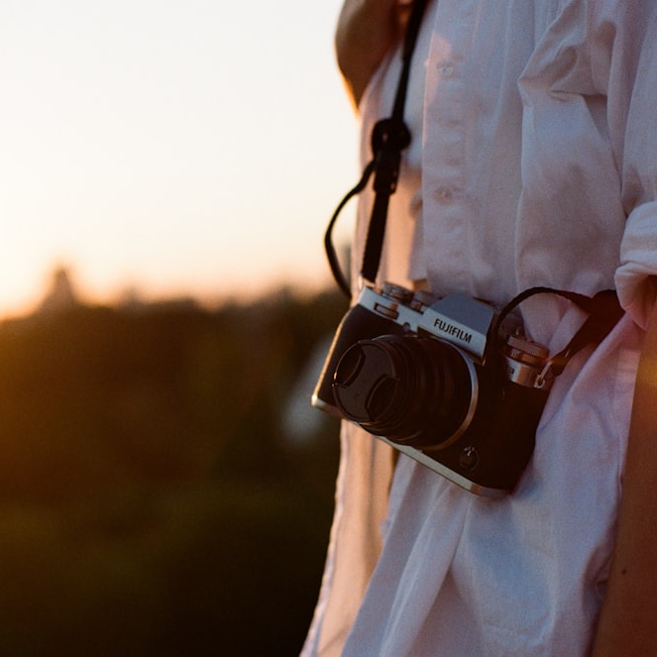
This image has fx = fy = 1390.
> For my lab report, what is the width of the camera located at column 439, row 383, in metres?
0.111 m.
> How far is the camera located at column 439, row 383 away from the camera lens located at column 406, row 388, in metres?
0.017 m.
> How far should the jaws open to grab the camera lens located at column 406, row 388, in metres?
0.069 m.
